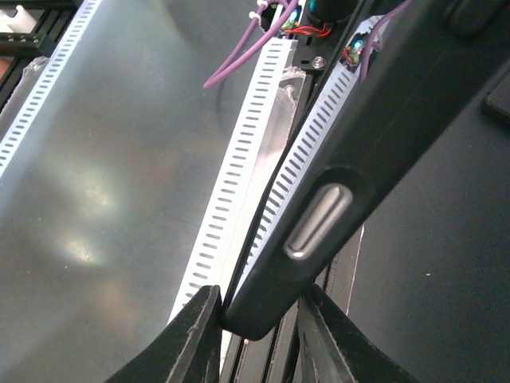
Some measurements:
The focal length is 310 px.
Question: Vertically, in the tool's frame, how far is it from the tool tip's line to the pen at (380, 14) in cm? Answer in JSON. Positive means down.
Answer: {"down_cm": null}

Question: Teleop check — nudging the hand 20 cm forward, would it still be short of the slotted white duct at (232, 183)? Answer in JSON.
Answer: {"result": true}

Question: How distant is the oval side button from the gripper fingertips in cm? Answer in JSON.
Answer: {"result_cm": 4.4}

